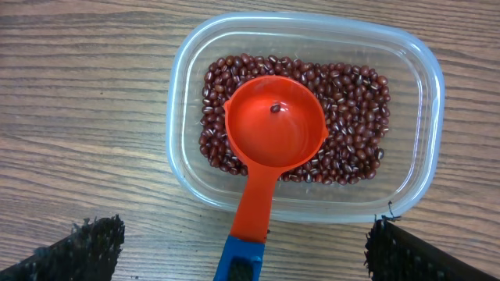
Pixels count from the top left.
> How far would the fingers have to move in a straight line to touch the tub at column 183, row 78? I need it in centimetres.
9.4cm
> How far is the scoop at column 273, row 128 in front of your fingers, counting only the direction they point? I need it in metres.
0.091m
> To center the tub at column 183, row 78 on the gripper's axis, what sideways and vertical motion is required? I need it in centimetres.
3.7cm left; 4.2cm up
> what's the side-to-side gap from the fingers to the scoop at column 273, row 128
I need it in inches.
0.7in right
